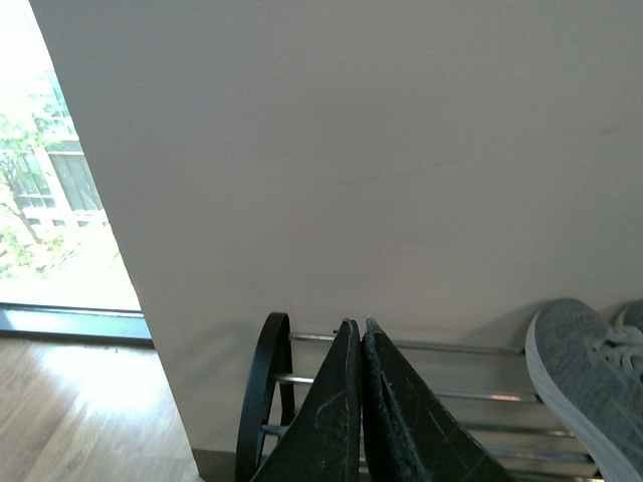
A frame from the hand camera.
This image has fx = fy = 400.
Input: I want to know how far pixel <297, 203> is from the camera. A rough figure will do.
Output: 41 cm
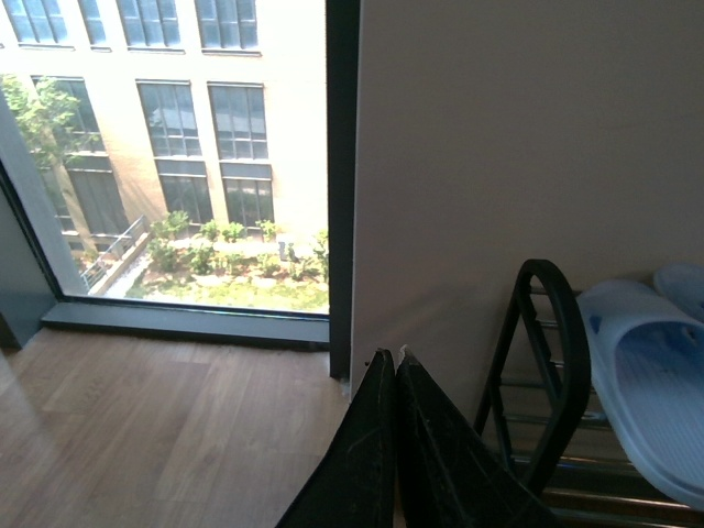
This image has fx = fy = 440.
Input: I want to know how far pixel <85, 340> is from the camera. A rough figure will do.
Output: 111 cm
